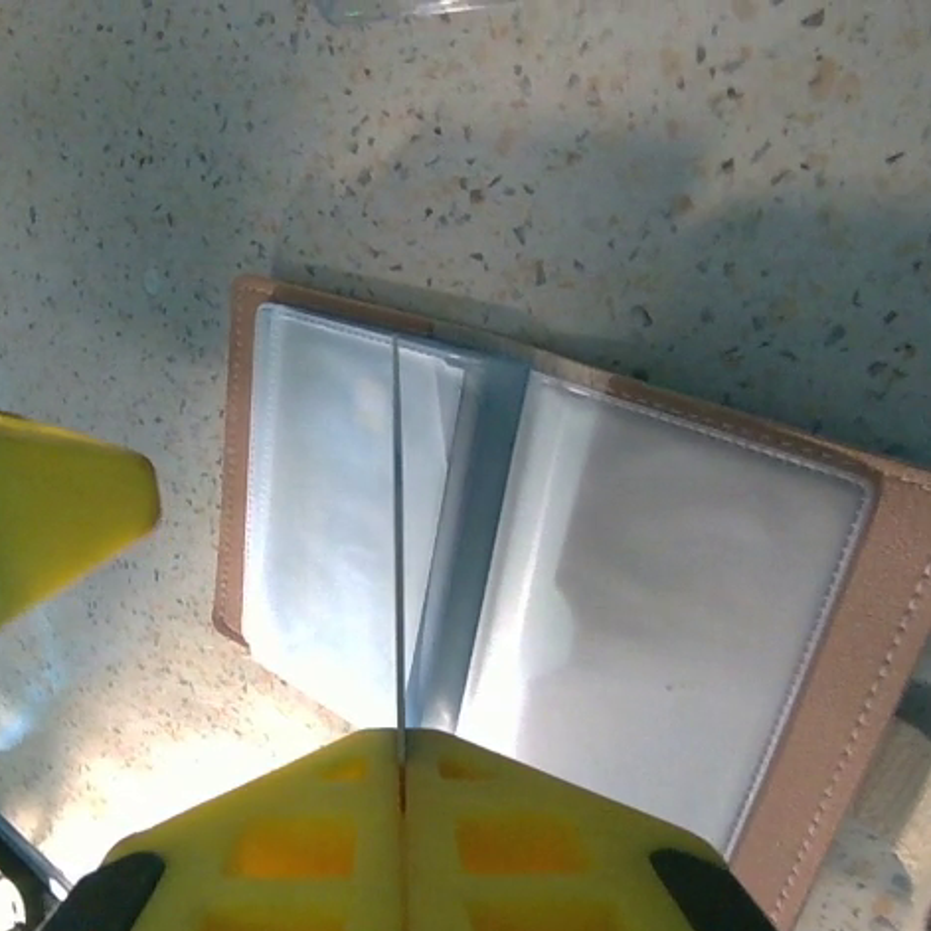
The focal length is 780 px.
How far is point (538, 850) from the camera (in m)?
0.07
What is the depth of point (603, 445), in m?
0.14
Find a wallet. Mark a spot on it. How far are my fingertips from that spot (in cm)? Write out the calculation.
Where the fingertips would meet: pixel (403, 769), depth ≈ 9.3 cm
Wallet: pixel (673, 597), depth ≈ 13.5 cm
Forward = object depth - fingertip depth = 13.5 - 9.3 = 4.2 cm
Right of the fingertips ≈ 4.8 cm
Down from the fingertips ≈ -1.4 cm
Distance = √(forward² + right² + down²) = √(4.2² + 4.8² + (-1.4)²) = 6.5 cm
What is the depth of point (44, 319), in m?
0.26
